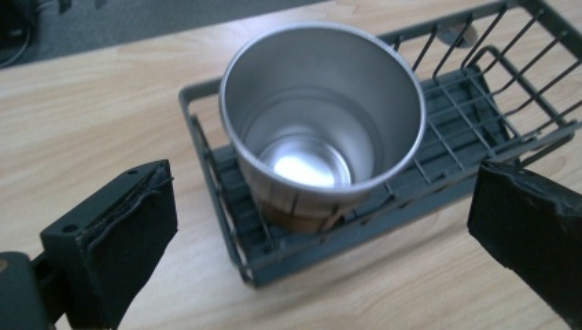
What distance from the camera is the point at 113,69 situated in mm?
275

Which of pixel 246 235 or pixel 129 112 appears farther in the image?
pixel 129 112

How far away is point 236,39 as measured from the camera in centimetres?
29.7

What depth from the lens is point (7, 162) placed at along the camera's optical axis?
23.2 cm

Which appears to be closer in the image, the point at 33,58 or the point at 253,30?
the point at 253,30

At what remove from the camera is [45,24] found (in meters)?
1.124

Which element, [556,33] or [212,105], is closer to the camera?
[556,33]

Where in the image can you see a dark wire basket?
(356, 234)

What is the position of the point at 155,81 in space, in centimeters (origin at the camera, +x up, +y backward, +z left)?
(7.6, -27.1, 12.4)

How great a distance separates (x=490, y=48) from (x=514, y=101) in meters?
0.085

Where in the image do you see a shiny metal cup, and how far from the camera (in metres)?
[323, 103], 0.166 metres

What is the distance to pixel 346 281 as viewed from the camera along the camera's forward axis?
0.207m

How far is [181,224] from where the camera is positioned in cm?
21.8

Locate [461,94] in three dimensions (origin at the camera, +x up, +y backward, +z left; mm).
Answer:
(57, -237, -136)

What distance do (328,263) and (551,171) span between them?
0.208 metres

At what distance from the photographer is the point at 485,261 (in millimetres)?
216

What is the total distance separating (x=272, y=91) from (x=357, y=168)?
0.063 meters

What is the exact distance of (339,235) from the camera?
0.205m

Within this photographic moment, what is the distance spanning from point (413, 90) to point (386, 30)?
220 millimetres
